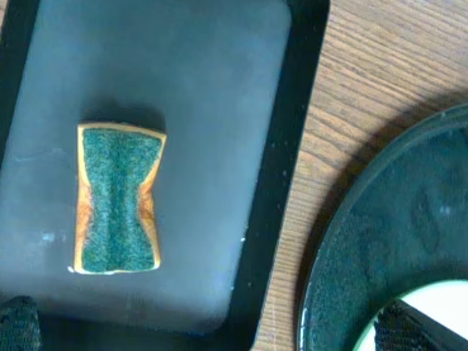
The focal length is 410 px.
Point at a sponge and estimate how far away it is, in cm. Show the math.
Position in the image: (119, 147)
Opposite edges: (116, 273), (122, 124)
Apparent size = √((122 − 116)² + (273 − 124)²) = 149 px
Physical size ≈ 9.1 cm
Depth = focal length × physical size / apparent size = 410 × 9.1 / 149 = 25.0 cm
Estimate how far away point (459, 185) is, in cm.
35.5
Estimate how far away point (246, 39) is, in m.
0.298
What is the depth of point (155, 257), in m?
0.261
